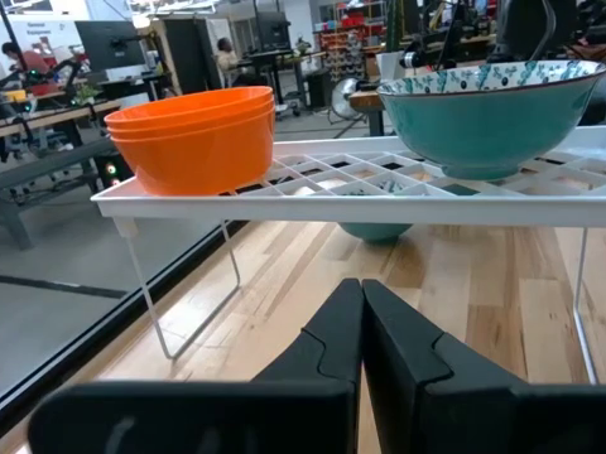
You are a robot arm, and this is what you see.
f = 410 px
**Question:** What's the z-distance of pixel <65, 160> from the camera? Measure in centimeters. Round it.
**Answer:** It's about 331 centimeters away.

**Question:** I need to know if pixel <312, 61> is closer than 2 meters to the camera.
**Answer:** No.

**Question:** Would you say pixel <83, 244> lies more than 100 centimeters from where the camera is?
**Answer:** Yes.

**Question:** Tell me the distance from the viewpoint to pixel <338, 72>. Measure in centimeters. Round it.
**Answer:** Roughly 471 centimeters.

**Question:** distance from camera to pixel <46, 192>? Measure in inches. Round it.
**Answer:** 136 inches, roughly.

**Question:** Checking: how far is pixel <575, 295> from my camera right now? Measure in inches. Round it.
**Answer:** Approximately 13 inches.

